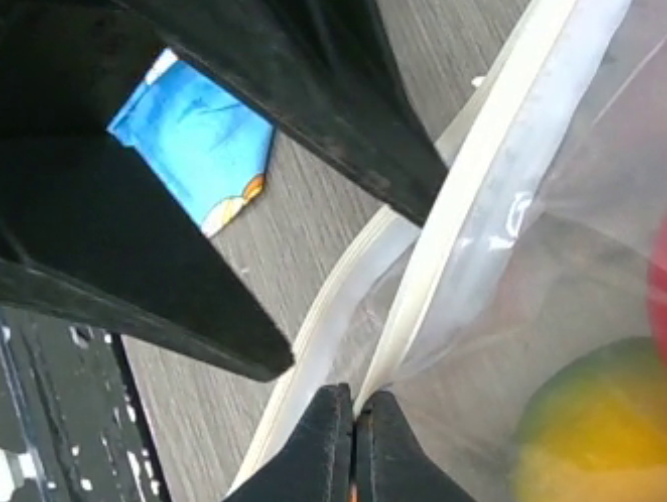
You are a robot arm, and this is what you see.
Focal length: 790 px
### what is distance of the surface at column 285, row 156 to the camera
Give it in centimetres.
33.4 cm.

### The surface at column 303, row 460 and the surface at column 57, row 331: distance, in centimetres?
29.7 cm.

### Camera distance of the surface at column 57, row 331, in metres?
0.374 m.

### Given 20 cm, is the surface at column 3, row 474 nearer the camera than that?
No.

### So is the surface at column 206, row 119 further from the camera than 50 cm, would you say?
No.

